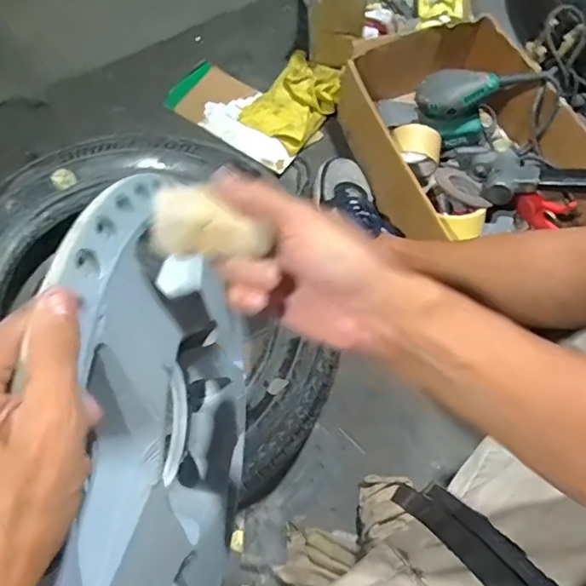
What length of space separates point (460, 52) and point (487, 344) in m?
0.730

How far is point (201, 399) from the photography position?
19.39 inches

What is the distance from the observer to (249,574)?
2.152ft

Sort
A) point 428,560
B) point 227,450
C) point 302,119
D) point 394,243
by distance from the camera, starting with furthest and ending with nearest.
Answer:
1. point 302,119
2. point 394,243
3. point 227,450
4. point 428,560

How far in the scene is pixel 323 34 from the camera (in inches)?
35.46

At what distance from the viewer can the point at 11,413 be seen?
20.6 cm

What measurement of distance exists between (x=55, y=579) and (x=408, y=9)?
108.1cm

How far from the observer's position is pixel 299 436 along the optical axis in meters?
0.614

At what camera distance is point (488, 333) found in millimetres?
294

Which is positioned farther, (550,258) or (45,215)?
(45,215)

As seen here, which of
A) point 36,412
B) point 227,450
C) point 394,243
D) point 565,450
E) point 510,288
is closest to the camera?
point 36,412

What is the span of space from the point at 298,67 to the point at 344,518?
0.773m

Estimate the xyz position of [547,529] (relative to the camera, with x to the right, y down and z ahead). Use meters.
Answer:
(0.197, 0.184, 0.395)

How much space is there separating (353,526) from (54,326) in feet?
1.878

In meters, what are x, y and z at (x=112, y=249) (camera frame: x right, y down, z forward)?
(-0.102, -0.025, 0.287)

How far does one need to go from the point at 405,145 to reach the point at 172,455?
0.578 meters

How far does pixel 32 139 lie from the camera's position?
3.096 feet

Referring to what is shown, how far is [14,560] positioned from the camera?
18.0cm

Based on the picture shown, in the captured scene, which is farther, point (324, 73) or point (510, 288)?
point (324, 73)

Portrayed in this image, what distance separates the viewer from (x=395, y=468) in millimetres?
709

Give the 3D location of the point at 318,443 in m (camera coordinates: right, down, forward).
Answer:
(0.037, 0.213, 0.719)

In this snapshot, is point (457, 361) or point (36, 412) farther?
point (457, 361)

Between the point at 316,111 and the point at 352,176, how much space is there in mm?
189
